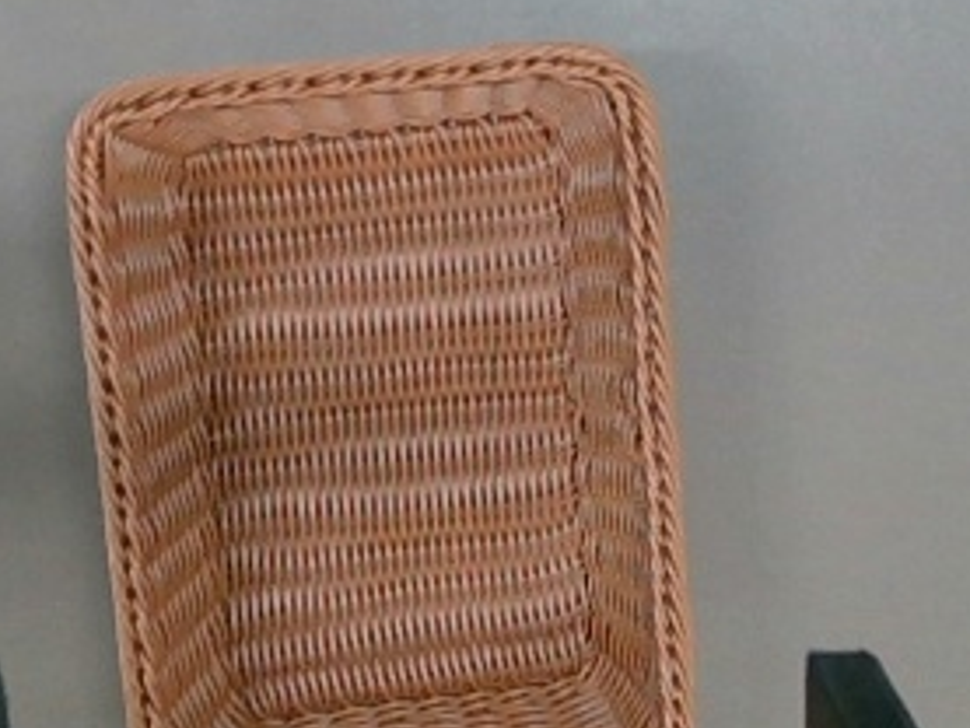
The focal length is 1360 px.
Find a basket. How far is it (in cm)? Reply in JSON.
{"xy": [376, 295], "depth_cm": 62.5}
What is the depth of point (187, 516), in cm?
61.8
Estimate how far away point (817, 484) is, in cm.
64.2
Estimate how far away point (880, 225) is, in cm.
63.0
